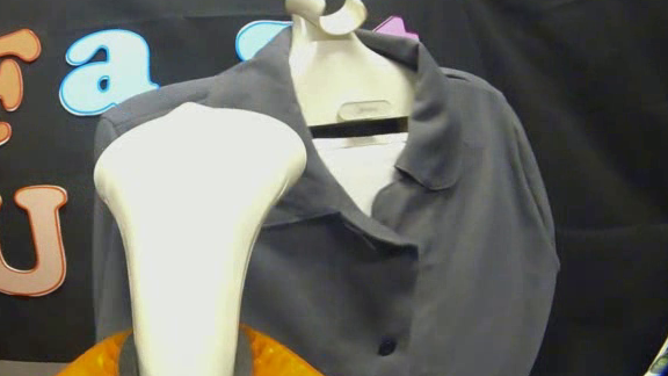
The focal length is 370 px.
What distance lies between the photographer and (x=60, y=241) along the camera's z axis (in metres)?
0.705

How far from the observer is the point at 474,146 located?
0.333 meters

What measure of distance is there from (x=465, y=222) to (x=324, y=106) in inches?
6.74

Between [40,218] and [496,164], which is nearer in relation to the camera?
[496,164]

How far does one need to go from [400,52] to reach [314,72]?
0.325 ft

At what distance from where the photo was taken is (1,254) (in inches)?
25.08

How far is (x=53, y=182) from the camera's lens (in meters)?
0.685

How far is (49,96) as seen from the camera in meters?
0.656

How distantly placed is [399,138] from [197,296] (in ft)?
0.781

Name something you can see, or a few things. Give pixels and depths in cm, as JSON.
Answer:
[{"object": "pale mannequin", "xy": [334, 72], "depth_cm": 30.2}]

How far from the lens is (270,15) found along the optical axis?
878mm

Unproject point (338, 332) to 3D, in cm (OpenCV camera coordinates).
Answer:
(1.2, 12.1, 26.0)

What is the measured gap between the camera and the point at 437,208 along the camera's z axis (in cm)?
30.7

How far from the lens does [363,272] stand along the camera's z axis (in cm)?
26.8

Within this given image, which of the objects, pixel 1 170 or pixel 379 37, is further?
pixel 1 170

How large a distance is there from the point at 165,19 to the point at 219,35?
14.7 centimetres

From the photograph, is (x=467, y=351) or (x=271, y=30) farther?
(x=271, y=30)

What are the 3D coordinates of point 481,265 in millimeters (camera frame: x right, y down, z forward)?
(147, 81, 326)
